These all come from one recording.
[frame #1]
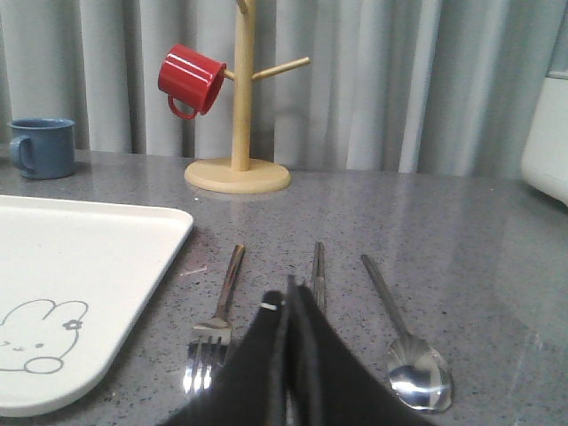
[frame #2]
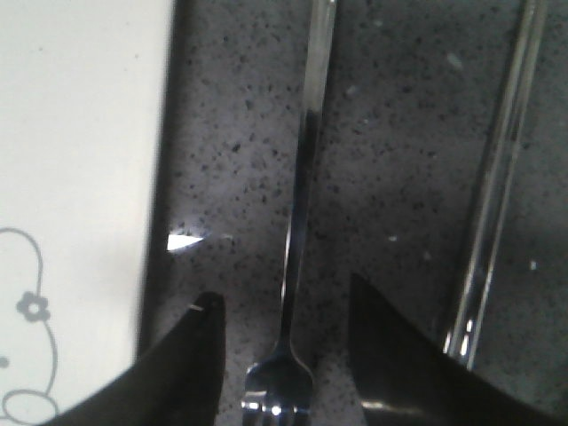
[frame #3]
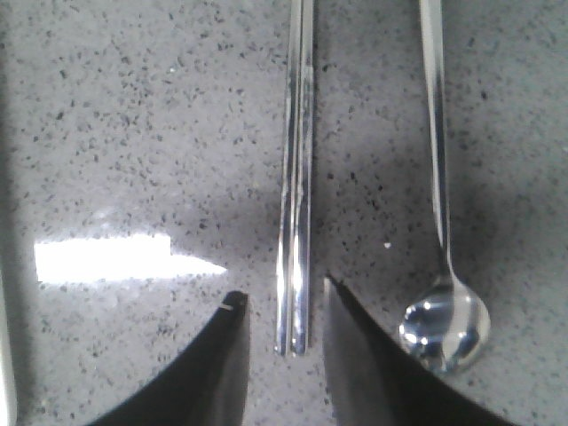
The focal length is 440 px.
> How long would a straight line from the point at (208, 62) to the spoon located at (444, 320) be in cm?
14.0
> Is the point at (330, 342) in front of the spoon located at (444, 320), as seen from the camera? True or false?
true
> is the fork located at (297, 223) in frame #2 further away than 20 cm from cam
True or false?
false
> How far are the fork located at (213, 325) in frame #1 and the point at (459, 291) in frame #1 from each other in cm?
20.3
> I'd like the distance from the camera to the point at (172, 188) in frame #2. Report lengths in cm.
15.8
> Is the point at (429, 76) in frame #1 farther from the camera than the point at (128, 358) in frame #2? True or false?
true
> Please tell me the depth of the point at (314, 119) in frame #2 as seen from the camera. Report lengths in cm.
15.7
